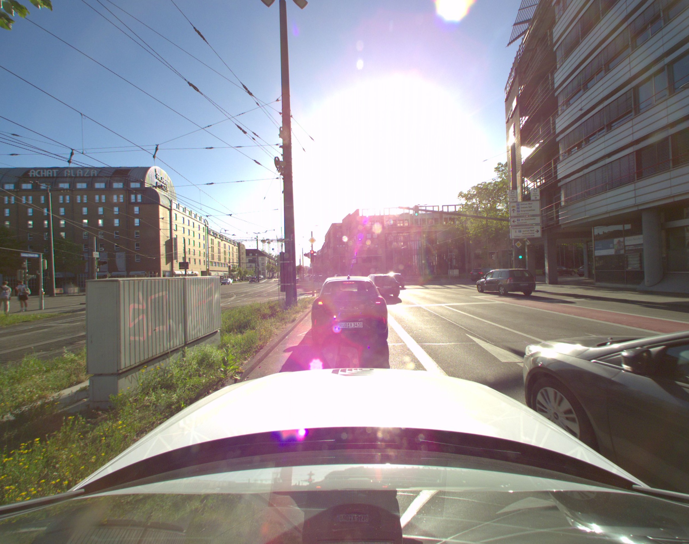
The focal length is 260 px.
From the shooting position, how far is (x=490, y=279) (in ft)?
56.2

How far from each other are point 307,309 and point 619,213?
58.0 feet

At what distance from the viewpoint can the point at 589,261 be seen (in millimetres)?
24975

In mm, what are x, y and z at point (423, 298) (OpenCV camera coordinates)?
(4202, 1568, 14516)

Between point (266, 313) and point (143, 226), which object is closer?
point (266, 313)

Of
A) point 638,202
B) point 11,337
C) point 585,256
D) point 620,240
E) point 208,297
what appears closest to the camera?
point 208,297

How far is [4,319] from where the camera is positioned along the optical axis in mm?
11509

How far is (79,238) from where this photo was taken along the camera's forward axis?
192ft

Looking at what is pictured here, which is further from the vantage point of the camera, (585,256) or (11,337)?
(585,256)

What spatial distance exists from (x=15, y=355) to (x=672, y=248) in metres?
25.2

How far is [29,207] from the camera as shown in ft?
191

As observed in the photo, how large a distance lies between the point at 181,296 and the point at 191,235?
86150 mm

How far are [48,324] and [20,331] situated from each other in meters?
1.78

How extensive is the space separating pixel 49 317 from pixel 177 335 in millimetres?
14866

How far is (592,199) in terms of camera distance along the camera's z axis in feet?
51.9

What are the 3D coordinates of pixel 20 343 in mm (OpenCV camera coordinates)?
(-9208, 2030, 7216)

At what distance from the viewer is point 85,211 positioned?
58.7m

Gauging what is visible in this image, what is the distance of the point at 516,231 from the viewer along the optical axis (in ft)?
66.2

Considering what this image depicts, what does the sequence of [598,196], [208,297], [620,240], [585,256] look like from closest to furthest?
[208,297]
[598,196]
[620,240]
[585,256]

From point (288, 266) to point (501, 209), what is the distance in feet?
137

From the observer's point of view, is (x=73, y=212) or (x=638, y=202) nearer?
(x=638, y=202)

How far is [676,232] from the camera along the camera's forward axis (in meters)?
12.9

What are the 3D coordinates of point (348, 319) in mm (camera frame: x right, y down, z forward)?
(-19, 991, 5328)
